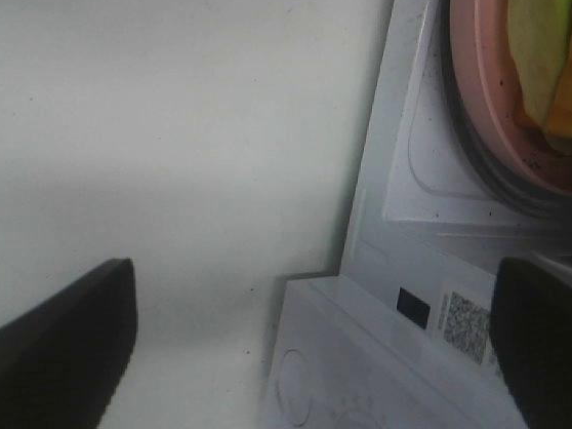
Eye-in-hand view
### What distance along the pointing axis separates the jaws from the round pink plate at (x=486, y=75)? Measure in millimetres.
About 146 millimetres.

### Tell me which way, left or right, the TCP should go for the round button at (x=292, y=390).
Left.

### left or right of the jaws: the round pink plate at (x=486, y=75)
Right.

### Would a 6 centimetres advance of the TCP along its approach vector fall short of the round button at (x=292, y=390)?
Yes.

